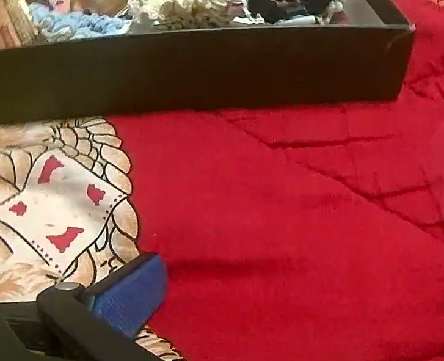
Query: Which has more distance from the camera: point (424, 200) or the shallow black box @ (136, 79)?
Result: shallow black box @ (136, 79)
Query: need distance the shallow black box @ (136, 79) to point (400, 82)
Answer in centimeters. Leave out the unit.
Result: 12.9
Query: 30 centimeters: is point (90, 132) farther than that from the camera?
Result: no
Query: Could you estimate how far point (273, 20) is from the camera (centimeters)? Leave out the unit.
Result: 24.7
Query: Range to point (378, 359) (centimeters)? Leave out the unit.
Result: 12.1
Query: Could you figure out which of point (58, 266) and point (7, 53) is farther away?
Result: point (7, 53)
